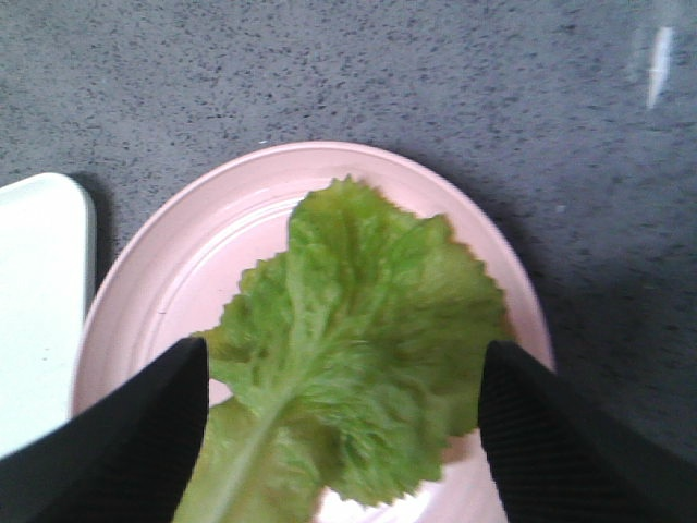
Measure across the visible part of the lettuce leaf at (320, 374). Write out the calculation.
Physical size ≈ 11.4 cm
Endpoints: (213, 328), (462, 435)
Size in the image = √((462 - 213)² + (435 - 328)²) = 271 px
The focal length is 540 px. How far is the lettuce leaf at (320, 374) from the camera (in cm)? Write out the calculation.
Depth = focal length × physical size / size in the image = 540 × 11.4 / 271 = 22.7 cm
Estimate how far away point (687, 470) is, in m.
0.072
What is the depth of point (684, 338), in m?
0.187
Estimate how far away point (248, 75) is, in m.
0.286
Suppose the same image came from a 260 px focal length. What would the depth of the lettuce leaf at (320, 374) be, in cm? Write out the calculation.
Depth = focal length × physical size / size in the image = 260 × 11.4 / 271 = 10.9 cm
